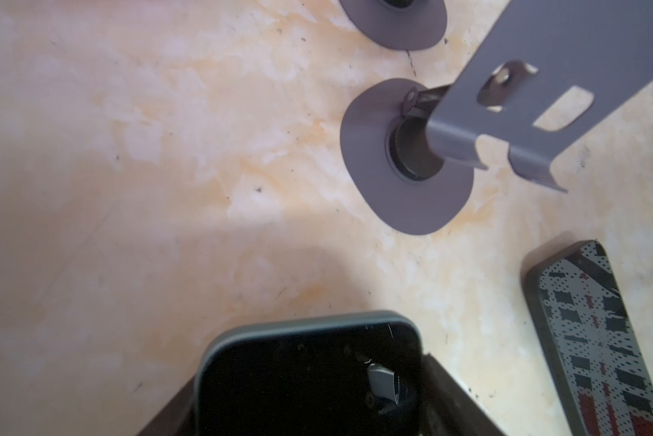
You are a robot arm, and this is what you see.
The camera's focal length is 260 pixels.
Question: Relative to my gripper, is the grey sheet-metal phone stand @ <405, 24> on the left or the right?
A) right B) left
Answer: A)

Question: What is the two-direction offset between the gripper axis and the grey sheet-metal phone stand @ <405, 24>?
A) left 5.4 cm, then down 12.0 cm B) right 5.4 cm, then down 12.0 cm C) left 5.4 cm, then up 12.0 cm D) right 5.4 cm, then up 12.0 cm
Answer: D)

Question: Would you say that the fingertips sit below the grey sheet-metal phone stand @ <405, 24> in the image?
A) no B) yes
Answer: B)

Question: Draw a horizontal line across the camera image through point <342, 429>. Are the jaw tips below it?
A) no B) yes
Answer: A)

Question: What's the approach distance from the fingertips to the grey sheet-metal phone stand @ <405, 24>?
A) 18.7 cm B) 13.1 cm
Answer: B)

